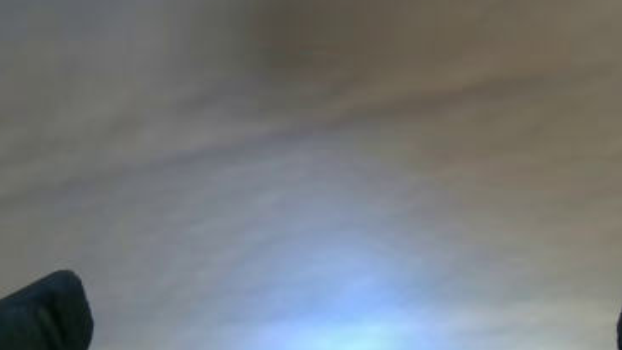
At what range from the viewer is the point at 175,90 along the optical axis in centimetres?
29.7

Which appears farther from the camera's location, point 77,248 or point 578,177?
point 77,248

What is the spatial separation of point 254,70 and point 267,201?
0.227ft

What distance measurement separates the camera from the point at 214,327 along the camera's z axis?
0.294 meters

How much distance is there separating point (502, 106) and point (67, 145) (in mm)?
230

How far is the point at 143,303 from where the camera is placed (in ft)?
0.979

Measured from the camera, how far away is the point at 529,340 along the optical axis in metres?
0.282

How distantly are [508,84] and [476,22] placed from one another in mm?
36

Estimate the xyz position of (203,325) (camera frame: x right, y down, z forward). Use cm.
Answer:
(-5.4, 7.6, 29.5)

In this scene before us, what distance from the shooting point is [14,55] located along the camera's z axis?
1.001 feet

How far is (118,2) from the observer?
30.0 centimetres

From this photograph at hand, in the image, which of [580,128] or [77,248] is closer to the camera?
[580,128]

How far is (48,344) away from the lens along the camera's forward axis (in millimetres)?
92

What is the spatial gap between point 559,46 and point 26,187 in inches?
11.44

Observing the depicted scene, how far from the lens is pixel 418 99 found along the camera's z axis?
0.939ft

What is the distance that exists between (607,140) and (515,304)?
0.098 m

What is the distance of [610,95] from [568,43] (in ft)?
0.116

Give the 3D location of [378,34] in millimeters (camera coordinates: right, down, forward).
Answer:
(36, -74, 288)

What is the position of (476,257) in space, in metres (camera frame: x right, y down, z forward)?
(0.085, 0.042, 0.284)

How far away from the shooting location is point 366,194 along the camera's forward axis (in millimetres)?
289
